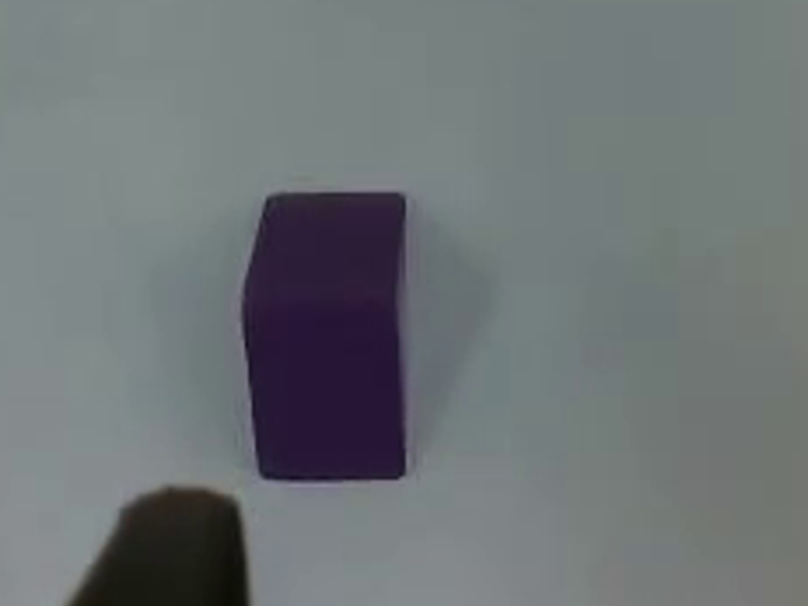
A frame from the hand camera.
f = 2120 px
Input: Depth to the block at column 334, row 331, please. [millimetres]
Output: 387
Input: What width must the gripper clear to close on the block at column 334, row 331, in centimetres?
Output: 3
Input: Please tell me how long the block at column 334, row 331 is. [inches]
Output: 2
